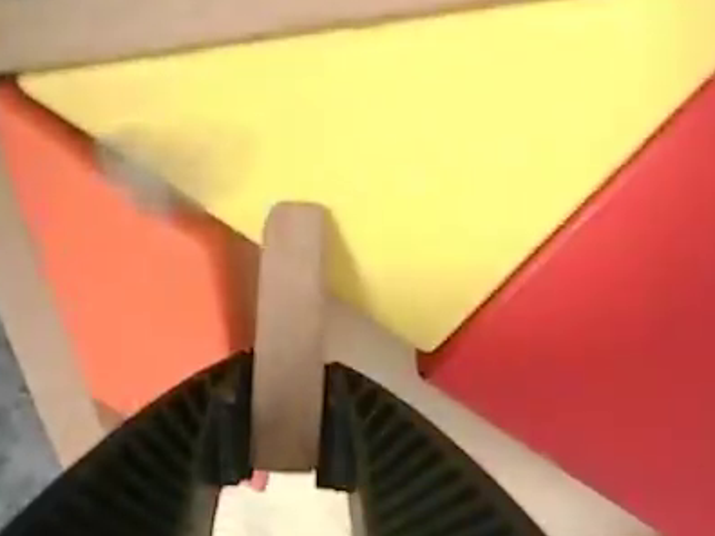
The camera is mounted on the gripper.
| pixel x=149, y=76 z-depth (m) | 0.11 |
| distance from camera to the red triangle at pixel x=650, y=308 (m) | 0.12 |
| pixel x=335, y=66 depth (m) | 0.11 |
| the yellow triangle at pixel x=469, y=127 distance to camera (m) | 0.11 |
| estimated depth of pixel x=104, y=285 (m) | 0.12 |
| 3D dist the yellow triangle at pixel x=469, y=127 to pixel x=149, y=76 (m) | 0.04 |
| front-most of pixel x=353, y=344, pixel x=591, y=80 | pixel x=591, y=80 |
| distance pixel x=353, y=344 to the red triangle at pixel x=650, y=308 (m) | 0.05 |
